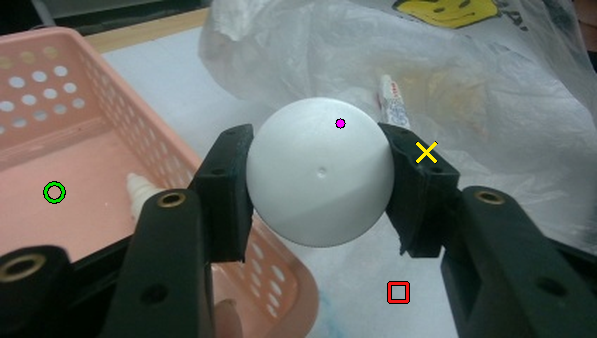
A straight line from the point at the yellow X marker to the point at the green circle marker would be 11 in long.
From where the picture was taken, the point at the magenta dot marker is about 3 in away.
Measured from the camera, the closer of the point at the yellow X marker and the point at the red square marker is the point at the yellow X marker.
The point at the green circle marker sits 9 in from the camera.
